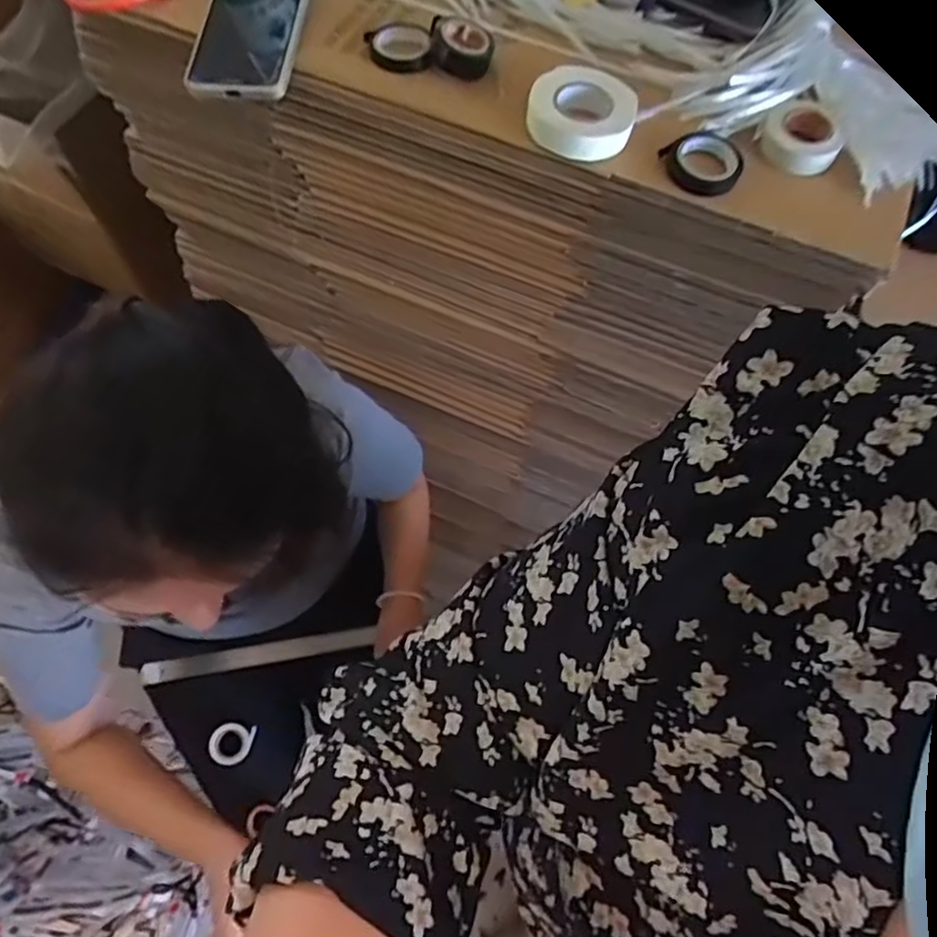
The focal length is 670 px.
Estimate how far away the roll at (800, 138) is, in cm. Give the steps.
Opposite edges: (757, 138), (841, 138)
Real span: about 6.2 cm
Apparent span = 841 - 757 = 84 px
Depth = focal length * real span / apparent span = 670 * 6.2 / 84 = 49.5 cm
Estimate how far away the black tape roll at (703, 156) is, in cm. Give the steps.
Opposite edges: (659, 159), (743, 159)
Real span: about 6.2 cm
Apparent span = 743 - 659 = 84 px
Depth = focal length * real span / apparent span = 670 * 6.2 / 84 = 49.5 cm
